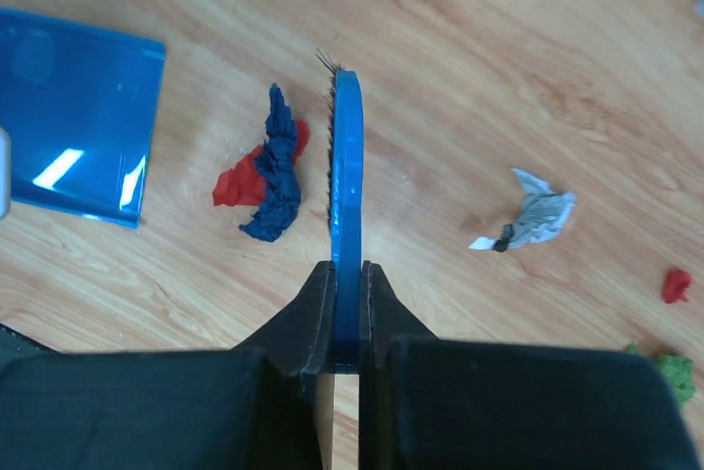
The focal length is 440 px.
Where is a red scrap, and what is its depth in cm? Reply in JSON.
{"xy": [680, 279], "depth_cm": 33.7}
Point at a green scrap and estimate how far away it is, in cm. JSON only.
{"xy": [674, 363], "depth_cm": 33.1}
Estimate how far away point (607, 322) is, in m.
0.35
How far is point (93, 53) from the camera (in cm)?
29.0
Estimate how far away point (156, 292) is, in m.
0.33
